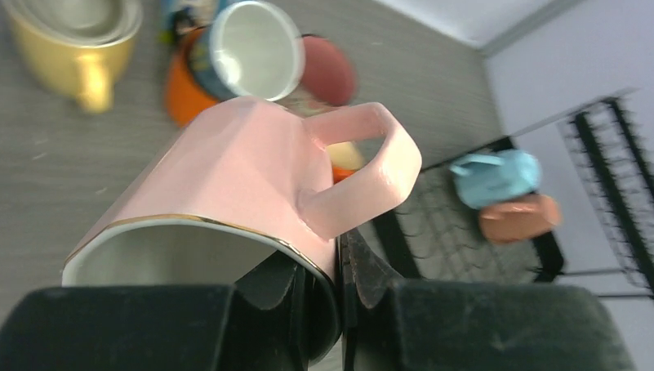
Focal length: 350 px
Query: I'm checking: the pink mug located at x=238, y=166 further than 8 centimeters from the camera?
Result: yes
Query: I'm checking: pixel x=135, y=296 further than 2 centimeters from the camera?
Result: yes
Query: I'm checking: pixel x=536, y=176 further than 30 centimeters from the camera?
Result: yes
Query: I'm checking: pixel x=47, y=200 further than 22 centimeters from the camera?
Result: yes
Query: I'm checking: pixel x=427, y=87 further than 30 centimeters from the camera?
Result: yes
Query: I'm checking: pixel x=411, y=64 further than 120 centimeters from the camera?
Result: no
